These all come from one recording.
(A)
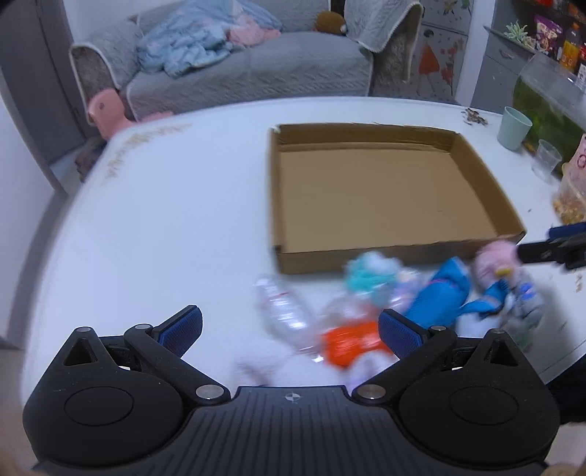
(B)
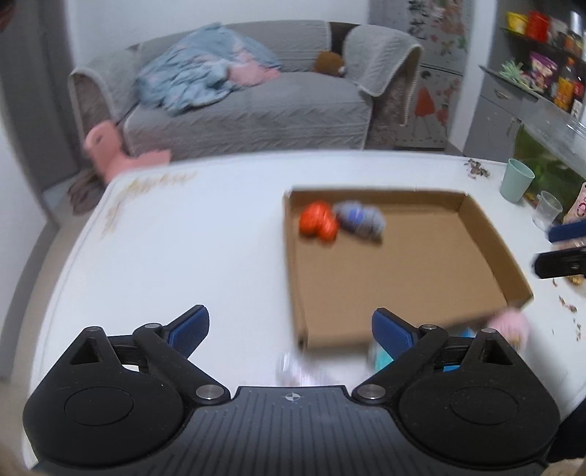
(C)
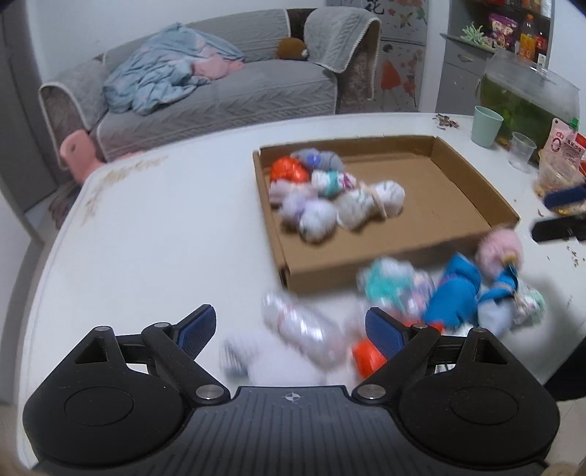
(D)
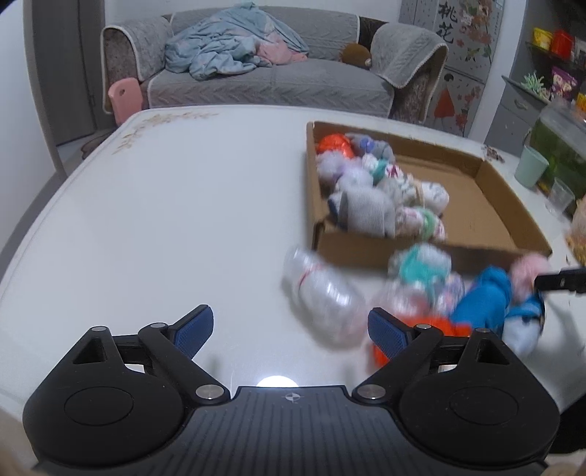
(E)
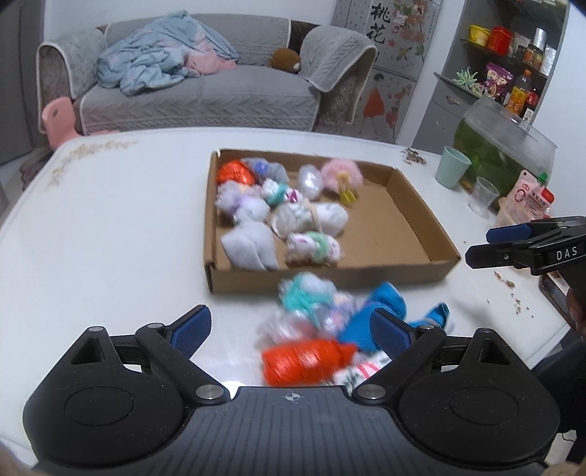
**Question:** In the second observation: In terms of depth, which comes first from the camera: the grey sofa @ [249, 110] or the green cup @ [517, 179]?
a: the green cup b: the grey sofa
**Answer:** a: the green cup

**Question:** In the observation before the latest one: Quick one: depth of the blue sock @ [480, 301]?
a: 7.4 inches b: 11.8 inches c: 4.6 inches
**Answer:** a: 7.4 inches

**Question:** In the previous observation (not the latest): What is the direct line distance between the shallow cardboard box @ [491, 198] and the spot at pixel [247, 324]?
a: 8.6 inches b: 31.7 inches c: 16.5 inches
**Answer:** c: 16.5 inches

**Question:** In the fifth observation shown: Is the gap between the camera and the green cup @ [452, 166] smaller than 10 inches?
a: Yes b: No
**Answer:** b: No

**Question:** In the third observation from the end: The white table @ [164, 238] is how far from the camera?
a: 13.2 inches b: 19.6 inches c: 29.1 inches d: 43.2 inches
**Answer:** a: 13.2 inches

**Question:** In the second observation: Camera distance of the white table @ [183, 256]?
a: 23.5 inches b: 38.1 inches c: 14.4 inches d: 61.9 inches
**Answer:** c: 14.4 inches

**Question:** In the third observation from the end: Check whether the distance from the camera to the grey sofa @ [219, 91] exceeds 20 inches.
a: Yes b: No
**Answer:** a: Yes

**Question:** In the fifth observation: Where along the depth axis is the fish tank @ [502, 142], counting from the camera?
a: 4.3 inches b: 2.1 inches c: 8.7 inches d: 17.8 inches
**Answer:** d: 17.8 inches

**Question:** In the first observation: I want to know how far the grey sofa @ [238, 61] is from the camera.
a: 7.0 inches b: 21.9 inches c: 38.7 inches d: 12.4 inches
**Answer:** c: 38.7 inches

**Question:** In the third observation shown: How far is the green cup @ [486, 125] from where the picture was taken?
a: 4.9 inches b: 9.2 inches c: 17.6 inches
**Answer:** c: 17.6 inches

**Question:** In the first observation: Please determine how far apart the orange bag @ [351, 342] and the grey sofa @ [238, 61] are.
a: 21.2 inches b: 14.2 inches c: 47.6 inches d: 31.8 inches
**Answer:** c: 47.6 inches

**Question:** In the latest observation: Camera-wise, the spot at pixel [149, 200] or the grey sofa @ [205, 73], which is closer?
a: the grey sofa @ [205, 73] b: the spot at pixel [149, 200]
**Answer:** b: the spot at pixel [149, 200]

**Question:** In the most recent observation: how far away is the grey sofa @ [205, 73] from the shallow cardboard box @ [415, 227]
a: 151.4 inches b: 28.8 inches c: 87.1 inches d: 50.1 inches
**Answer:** d: 50.1 inches

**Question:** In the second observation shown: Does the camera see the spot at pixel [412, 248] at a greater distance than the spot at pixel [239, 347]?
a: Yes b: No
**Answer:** a: Yes

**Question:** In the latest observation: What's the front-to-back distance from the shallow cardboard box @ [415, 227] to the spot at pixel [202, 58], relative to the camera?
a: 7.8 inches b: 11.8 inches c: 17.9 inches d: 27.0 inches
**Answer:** d: 27.0 inches

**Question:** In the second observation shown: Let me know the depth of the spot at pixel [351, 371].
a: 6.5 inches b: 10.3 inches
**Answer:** b: 10.3 inches

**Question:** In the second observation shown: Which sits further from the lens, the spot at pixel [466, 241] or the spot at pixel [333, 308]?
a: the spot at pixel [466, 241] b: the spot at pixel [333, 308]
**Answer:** a: the spot at pixel [466, 241]

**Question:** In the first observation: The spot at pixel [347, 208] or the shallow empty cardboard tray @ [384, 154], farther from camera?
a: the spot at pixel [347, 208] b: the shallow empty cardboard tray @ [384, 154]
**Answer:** b: the shallow empty cardboard tray @ [384, 154]

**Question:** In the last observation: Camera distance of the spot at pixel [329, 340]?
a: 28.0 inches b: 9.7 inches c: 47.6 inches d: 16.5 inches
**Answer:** b: 9.7 inches

